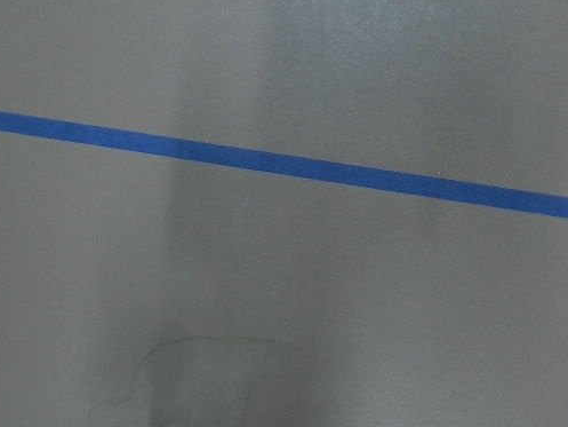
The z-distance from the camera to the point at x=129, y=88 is 27 centimeters.
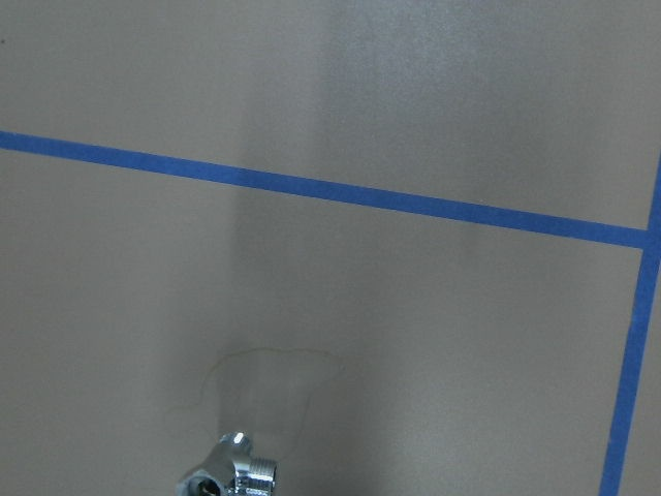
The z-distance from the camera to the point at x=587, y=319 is 26 centimeters.
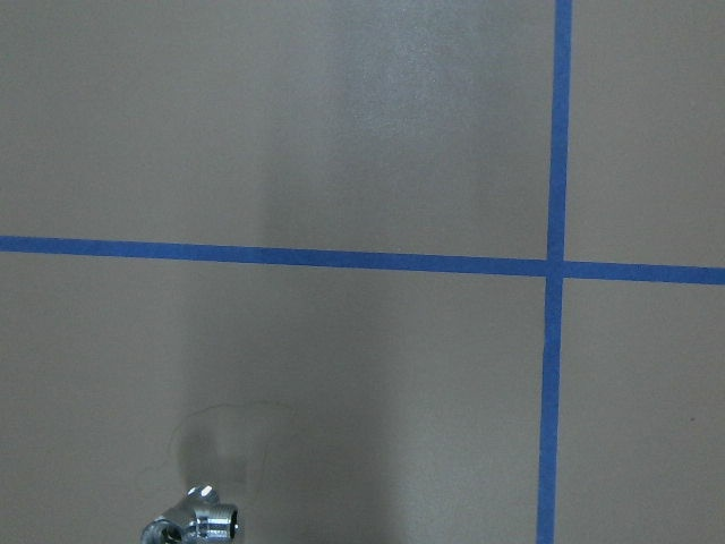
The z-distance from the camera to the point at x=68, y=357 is 33 centimeters.
